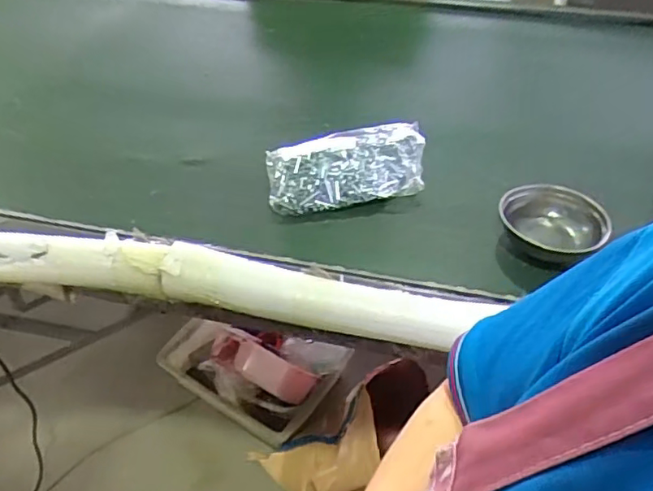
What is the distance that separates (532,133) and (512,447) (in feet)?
4.105

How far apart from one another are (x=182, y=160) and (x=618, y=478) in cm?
99.3

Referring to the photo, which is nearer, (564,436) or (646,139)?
(564,436)

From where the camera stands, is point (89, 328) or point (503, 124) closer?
point (503, 124)

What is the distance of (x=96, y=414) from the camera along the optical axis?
5.419 ft

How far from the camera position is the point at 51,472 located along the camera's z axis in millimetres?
1521

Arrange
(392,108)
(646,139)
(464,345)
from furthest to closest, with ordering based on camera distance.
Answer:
(392,108), (646,139), (464,345)

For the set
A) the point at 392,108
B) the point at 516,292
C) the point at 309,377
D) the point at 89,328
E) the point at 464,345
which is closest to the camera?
the point at 464,345

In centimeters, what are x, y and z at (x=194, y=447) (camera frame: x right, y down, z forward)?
(-37.6, 57.5, 161.6)

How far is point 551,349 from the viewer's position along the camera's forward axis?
0.294 m

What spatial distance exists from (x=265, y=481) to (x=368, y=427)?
47.0cm

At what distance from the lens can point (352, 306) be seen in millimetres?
767

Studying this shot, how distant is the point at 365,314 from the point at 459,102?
32.07 inches

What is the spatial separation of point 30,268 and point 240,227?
329mm

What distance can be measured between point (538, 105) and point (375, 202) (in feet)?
1.951

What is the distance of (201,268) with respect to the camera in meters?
0.821

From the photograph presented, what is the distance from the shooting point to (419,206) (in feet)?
3.189

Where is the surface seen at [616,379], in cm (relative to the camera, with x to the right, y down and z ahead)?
(11.2, 5.2, 22.0)

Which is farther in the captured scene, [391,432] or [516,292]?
[391,432]

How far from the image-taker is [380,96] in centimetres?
133.6

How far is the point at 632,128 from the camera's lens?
1.227m

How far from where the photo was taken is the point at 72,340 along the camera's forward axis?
6.913 ft

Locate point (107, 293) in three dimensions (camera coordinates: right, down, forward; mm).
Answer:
(-346, 76, 895)
